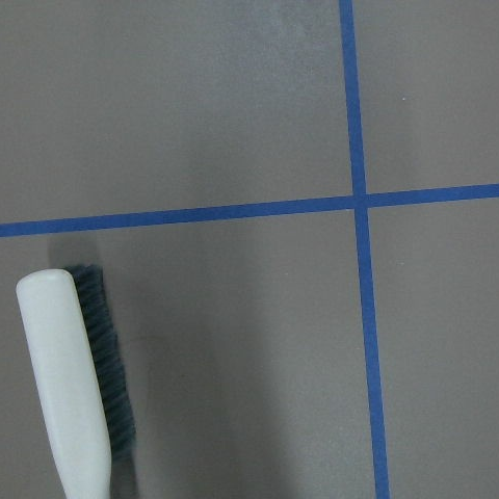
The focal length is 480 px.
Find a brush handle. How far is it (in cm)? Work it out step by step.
Position in the image: (59, 348)
Edge pixels: (39, 392), (96, 380)
Apparent span = √((96 − 39)² + (392 − 380)²) = 58 px
Physical span ≈ 3.6 cm
Depth = focal length × physical span ÷ apparent span = 480 × 3.6 ÷ 58 = 29.8 cm
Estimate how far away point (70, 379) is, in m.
0.307
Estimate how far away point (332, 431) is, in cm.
35.8
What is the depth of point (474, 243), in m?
0.356
